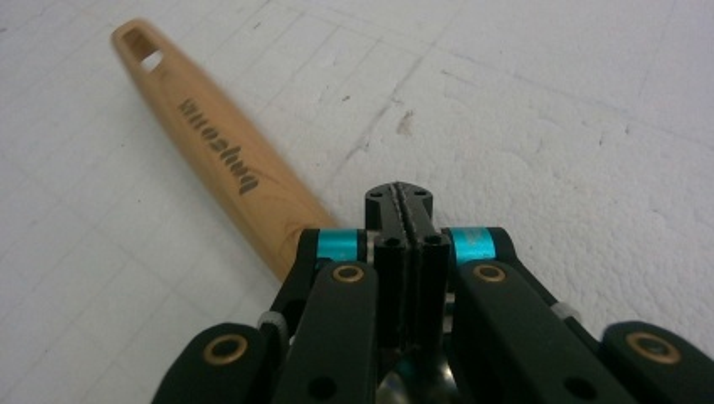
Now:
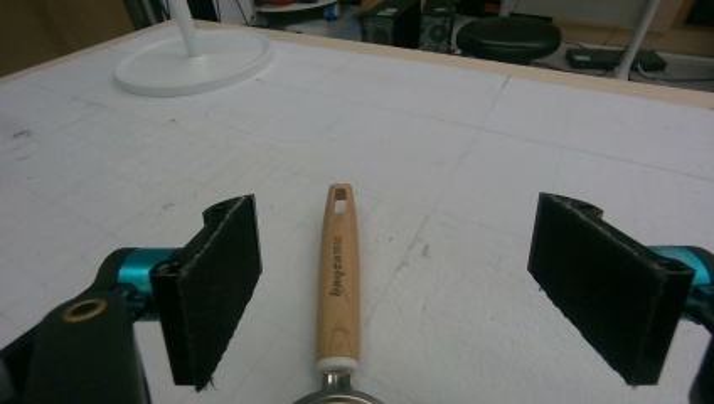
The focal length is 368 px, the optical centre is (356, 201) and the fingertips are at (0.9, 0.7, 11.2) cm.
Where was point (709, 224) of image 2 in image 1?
out of view
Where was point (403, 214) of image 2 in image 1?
[377, 54]
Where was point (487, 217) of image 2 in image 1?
[530, 64]
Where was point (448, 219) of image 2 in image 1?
[458, 64]
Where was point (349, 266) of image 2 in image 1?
[243, 140]
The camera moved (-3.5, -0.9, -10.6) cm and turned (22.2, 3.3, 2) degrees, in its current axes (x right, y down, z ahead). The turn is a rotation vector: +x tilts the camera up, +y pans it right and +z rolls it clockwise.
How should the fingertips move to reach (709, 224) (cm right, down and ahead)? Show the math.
Match in image 1: out of view, so can't triangulate
Estimated depth: about 24.4 cm
Right of the camera: about 23.7 cm
Down from the camera: about 1.6 cm
Offset = (right, down, depth) - fingertips = (23.7, 1.6, 24.4) - (0.9, 0.7, 11.2) = (22.8, 0.9, 13.2) cm
Between the fingers? no
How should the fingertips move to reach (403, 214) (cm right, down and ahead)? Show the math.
Match in image 1: (377, 54)
Lens distortion: small
Without the rotation = (377, 54) rotated by (-22.2, -3.3, -2) degrees = (352, 204)
Disparity in x = 352 - 403 = -51 px
Pixels from centre = 352 - 356 = -4 px
Depth = (focal length * move right - pixels from centre * move ahead) / disparity = (368 * (-3.5) - (-4) * (-10.6)) / (-51) = (-1288 - 42.4) / (-51) = -1330.4 / (-51) = 26.1 cm
Right of the camera = (x - centre x) * depth / focal length = (403 - 356) * 26.1 / 368 = 3.3 cm
Down from the camera = (y - centre y) * depth / focal length = (214 - 201) * 26.1 / 368 = 0.9 cm
Offset = (right, down, depth) - fingertips = (3.3, 0.9, 26.1) - (0.9, 0.7, 11.2) = (2.4, 0.2, 14.9) cm
Between the fingers? no
